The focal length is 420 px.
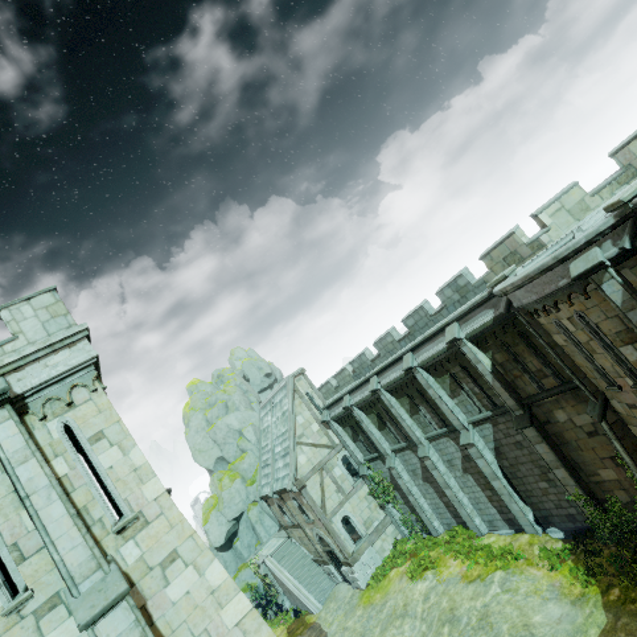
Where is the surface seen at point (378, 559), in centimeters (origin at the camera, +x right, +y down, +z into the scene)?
(387, 1540, 2805)

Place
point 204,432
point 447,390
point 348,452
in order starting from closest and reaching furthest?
point 447,390 → point 348,452 → point 204,432

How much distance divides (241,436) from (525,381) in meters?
32.8

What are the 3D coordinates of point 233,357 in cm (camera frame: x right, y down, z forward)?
(-1358, 610, 6801)

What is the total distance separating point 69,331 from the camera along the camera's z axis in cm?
956

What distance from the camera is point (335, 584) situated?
3060 cm

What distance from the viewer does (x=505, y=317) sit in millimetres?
16687

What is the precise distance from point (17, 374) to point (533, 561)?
20461 mm

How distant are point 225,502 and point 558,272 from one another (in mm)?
37784

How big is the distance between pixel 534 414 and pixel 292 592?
2285cm

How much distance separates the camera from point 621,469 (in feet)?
52.5

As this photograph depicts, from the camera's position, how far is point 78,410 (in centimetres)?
934

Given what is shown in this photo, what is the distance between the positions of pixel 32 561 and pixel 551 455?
689 inches

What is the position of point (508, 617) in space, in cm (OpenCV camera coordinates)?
(718, 1127, 1664)

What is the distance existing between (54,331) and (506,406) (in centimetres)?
1689

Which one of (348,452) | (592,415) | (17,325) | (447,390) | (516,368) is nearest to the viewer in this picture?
(17,325)

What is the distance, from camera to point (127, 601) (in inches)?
310

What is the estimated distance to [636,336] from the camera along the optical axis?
11015mm

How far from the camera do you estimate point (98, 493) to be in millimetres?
8821

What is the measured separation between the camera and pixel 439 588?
21.3m

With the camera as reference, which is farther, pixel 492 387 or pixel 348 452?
pixel 348 452

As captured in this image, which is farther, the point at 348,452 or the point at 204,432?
the point at 204,432
